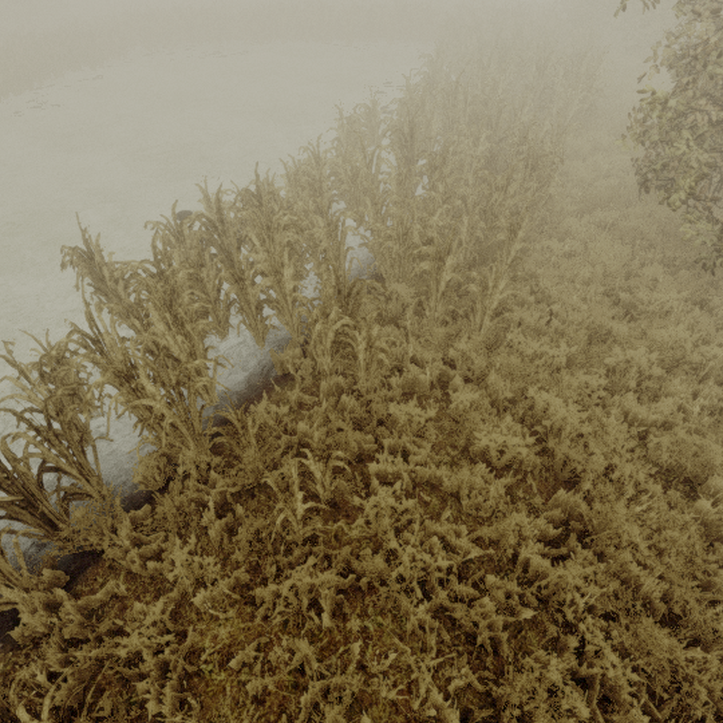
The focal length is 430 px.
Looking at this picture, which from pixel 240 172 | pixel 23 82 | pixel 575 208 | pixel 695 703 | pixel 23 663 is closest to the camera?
pixel 695 703

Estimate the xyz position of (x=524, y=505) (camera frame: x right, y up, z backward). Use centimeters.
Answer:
(160, -142, -446)

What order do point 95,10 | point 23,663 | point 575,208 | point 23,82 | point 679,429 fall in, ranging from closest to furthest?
point 23,663 < point 679,429 < point 575,208 < point 23,82 < point 95,10

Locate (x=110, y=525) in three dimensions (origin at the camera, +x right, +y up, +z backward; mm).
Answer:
(-2655, -1718, -4457)

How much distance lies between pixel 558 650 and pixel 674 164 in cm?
699

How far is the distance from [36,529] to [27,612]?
2.31 feet

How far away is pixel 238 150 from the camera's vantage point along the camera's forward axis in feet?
46.1

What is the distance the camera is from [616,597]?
4252 mm

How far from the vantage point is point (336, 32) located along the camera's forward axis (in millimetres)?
25196

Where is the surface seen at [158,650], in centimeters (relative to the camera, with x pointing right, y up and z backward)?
(-182, -256, -387)

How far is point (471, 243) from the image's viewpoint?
24.4 feet

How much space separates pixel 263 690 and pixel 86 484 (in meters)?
2.76

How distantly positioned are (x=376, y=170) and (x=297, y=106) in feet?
36.9

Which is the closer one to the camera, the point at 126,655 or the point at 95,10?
the point at 126,655

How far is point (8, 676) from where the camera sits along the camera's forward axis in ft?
12.3

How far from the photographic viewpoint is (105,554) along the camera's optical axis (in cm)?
415

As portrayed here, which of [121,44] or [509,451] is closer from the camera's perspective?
[509,451]

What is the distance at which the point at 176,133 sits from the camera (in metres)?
15.4

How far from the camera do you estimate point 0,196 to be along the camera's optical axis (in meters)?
11.6

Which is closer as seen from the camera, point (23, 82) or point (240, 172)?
point (240, 172)

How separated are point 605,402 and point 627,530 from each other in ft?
6.06

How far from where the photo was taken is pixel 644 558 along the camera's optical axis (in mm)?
4296

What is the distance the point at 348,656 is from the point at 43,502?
3.23 m
